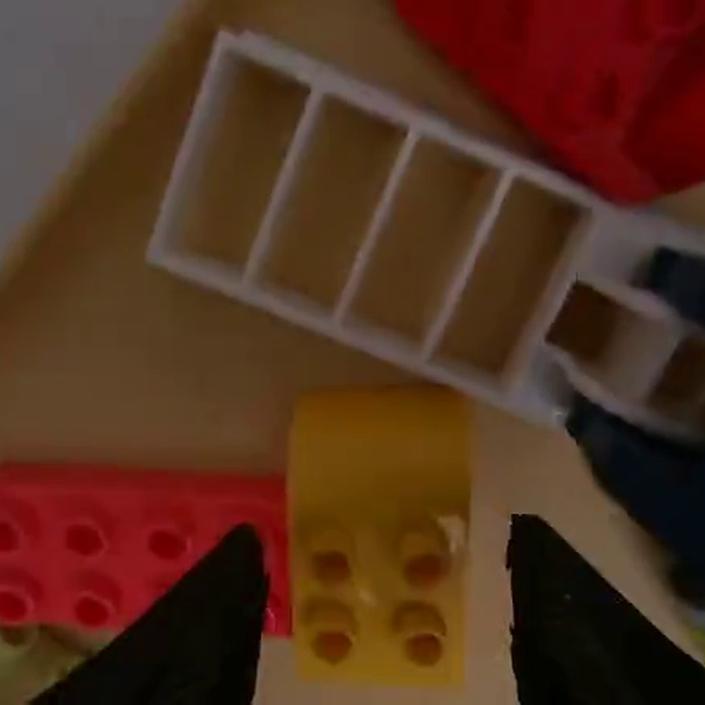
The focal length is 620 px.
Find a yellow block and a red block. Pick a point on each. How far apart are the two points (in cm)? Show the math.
Yellow block: pixel (377, 467), depth ≈ 10.7 cm
Red block: pixel (83, 545), depth ≈ 12.2 cm
Gap in the image plane ≈ 6.1 cm
Depth gap = 12.2 - 10.7 = 1.5 cm
Total distance = √(gap in the image plane² + depth gap²) = √(6.1² + 1.5²) = 6.3 cm
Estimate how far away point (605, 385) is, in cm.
8.9
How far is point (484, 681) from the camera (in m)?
0.138
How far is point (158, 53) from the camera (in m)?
0.105
